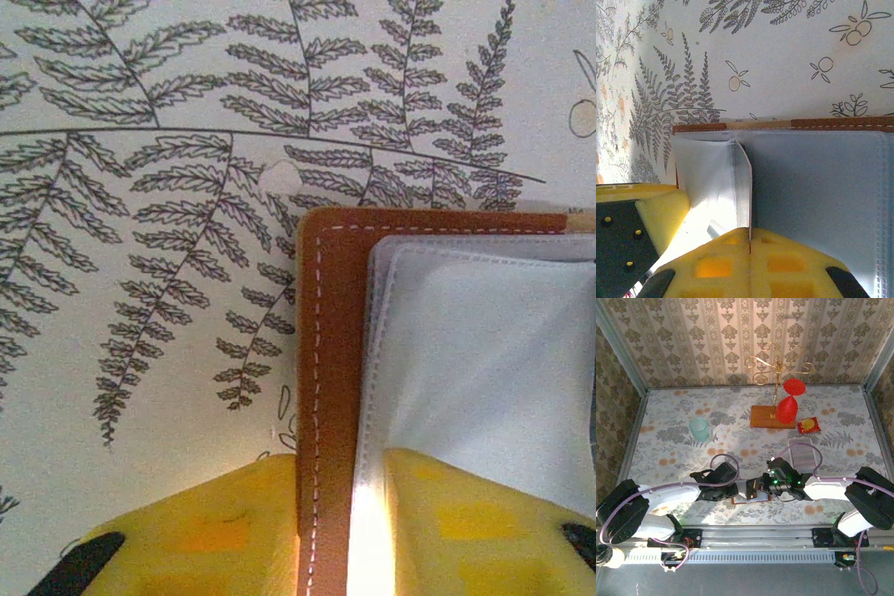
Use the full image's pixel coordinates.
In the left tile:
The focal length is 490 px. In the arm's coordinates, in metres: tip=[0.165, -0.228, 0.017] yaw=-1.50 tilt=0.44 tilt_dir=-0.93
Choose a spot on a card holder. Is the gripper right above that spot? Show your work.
Card holder: pixel (328, 311)
Going straight down, the gripper lands at: (337, 470)
Gap right in the picture ≈ -0.001 m
Gap up in the picture ≈ 0.032 m
Picture right, in the arm's axes = (cos(yaw), sin(yaw)) = (cos(-1.50), sin(-1.50)) = (0.071, -0.997)
Picture up, in the arm's axes = (-sin(yaw), cos(yaw)) = (0.997, 0.071)
Move = gap right × picture right + gap up × picture up = -0.001 × (0.071, -0.997) + 0.032 × (0.997, 0.071) = (0.032, 0.003) m
Goal = tip + move = (0.165, -0.228) + (0.032, 0.003) = (0.197, -0.225) m
Length of the move = √(0.032² + 0.003²) = 0.032 m
Lined up (within 0.02 m)? 0.032 ≥ 0.02, so no
